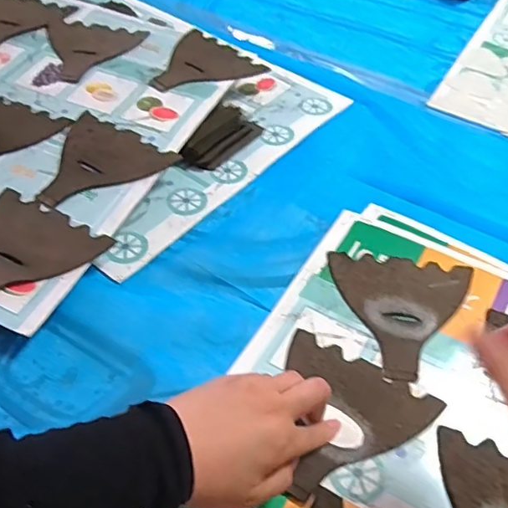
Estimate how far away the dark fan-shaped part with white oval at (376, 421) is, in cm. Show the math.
Endpoints: (302, 329), (302, 501)
Physical size ≈ 12.8 cm
Apparent size = 501 - 329 = 172 px
Focal length ≈ 530 px
Distance = focal length × physical size / apparent size = 530 × 12.8 / 172 = 39.4 cm
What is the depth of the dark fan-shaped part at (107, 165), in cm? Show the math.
Endpoints: (77, 119), (173, 164)
Physical size ≈ 10.6 cm
Apparent size = √((173 - 77)² + (164 - 119)²) = 106 px
Distance = focal length × physical size / apparent size = 530 × 10.6 / 106 = 53.0 cm
